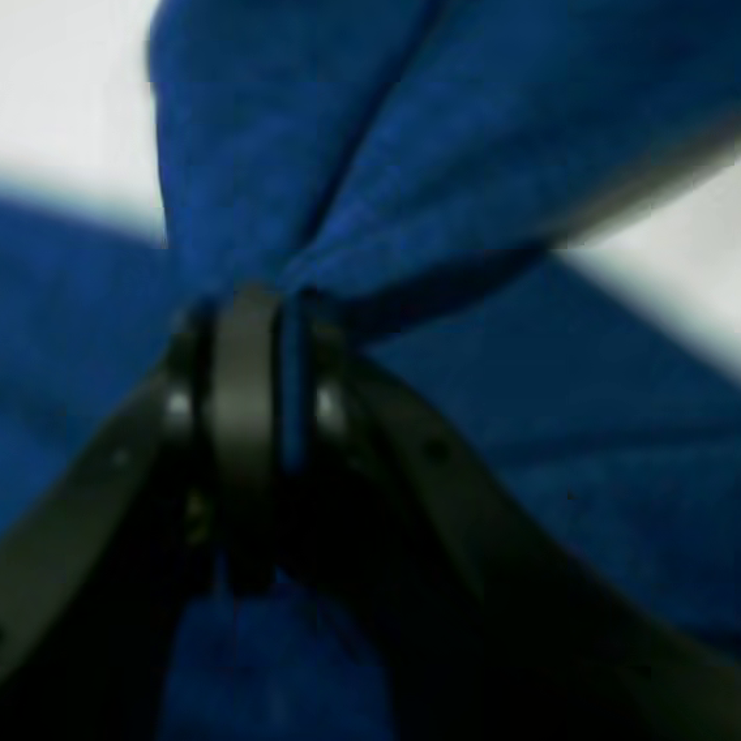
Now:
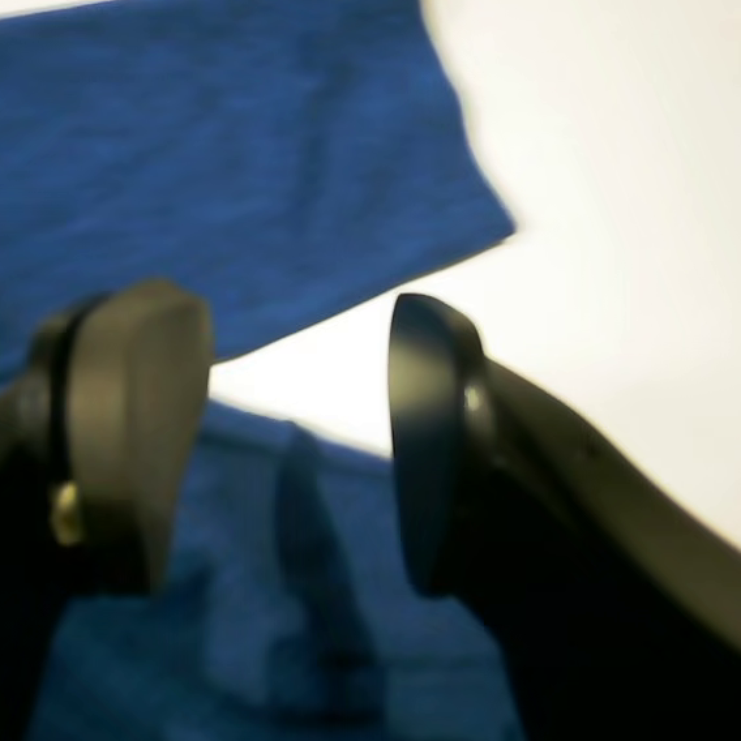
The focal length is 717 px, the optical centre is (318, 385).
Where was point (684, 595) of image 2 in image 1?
on the gripper
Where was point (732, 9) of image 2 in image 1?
out of view
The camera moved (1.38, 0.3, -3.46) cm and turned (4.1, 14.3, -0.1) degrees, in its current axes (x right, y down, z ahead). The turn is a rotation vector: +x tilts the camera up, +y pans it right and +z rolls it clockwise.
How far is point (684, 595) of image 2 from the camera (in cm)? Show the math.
Match in image 1: it moves with the camera, so can't triangulate
Depth ≈ 5.5 cm
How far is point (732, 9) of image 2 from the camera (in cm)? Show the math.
Match in image 1: out of view, so can't triangulate
Depth ≈ 22.3 cm
